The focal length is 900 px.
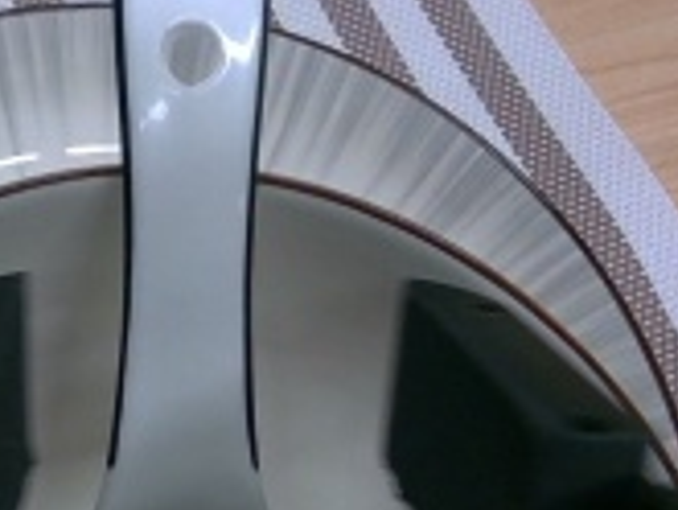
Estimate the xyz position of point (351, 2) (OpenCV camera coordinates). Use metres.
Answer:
(0.002, -0.060, 0.223)

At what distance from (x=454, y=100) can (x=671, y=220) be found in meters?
0.053

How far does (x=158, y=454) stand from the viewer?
4.19 inches

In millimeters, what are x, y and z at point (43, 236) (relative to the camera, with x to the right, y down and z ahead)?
(-31, -2, 89)

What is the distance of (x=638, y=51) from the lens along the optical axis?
0.772 ft

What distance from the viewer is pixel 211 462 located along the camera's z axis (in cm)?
10.8

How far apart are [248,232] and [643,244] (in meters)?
0.127

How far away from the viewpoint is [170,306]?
0.337 ft

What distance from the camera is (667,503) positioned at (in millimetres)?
76

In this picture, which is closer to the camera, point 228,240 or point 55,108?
point 228,240

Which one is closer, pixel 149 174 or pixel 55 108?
pixel 149 174

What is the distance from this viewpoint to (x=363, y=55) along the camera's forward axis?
21.6 cm

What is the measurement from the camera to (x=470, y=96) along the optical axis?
0.217 metres

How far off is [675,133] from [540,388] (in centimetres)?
15.9

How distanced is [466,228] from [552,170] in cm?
5.0

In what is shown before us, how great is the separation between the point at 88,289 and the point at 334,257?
1.07 inches

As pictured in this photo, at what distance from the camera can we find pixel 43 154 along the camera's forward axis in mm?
169

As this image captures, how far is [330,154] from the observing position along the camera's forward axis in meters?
0.173

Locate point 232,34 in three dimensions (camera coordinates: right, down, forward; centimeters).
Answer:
(-1.2, -2.3, 9.6)
